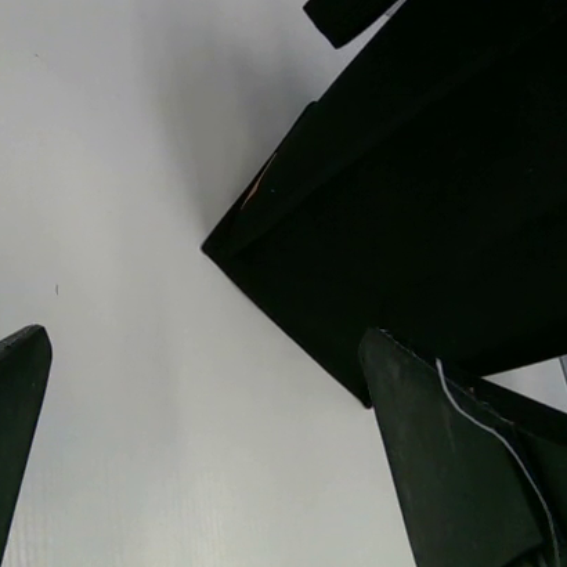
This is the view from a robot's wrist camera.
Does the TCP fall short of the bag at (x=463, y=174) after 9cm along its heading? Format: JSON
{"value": true}
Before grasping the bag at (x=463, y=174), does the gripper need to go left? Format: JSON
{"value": false}
